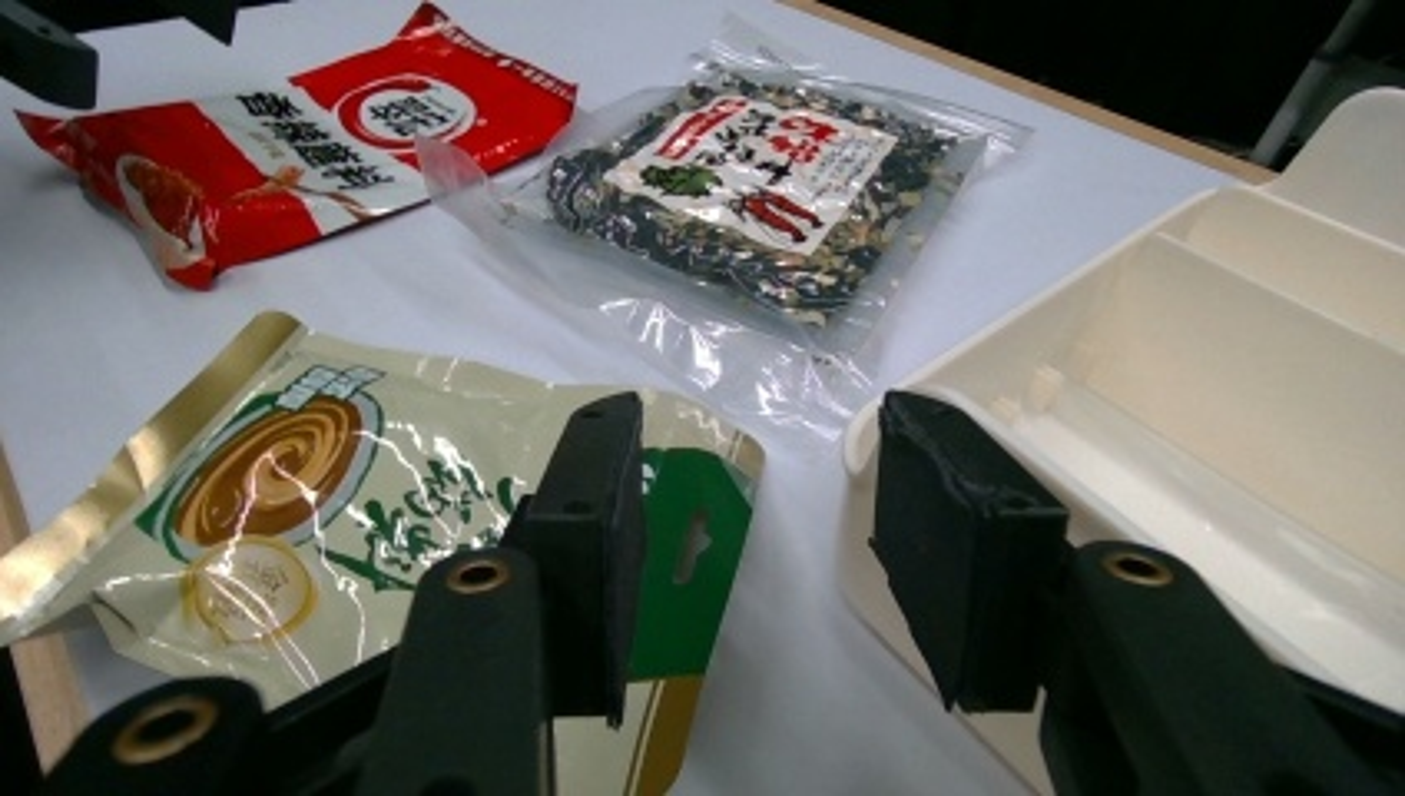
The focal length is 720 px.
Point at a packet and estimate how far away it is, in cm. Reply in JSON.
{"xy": [246, 174], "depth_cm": 31.3}
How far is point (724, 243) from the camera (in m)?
0.29
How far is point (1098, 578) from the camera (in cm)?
6.6
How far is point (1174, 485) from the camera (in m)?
0.23
